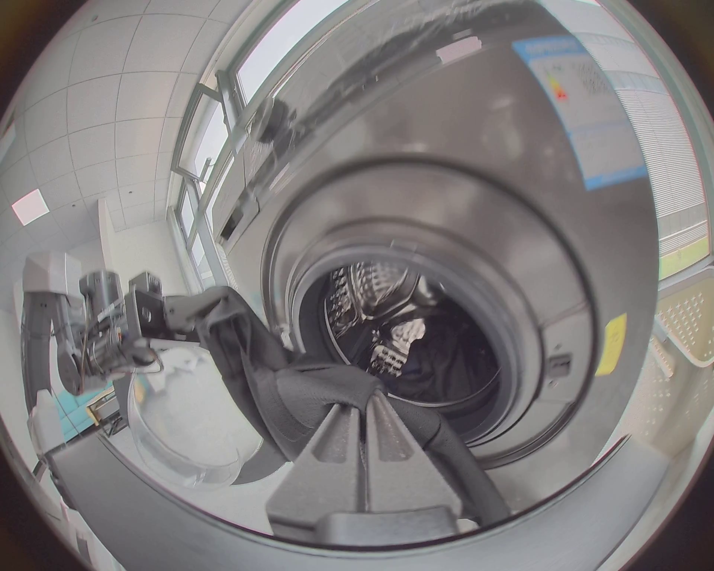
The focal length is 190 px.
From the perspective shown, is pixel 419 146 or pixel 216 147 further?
pixel 216 147

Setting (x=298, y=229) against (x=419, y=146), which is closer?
(x=419, y=146)

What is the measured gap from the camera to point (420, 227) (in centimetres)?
14.9

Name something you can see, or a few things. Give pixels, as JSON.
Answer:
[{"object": "garment", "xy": [312, 387]}]

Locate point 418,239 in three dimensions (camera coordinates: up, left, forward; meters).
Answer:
(0.036, -0.050, 0.151)

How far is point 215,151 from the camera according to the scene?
149.1cm

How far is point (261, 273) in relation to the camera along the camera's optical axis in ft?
0.969

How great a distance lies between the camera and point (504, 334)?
133 mm

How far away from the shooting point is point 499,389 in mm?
148

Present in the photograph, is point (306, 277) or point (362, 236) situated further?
point (306, 277)

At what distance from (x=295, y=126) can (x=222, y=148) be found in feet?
6.879

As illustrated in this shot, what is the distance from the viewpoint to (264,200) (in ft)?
0.741

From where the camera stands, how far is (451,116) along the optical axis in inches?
3.82

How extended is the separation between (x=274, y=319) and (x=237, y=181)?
9.57 inches

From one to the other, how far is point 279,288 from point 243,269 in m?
0.107

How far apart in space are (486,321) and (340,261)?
14.7 centimetres

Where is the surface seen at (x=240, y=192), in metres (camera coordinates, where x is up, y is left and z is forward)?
(0.133, 0.169, 0.238)

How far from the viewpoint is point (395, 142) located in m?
0.125
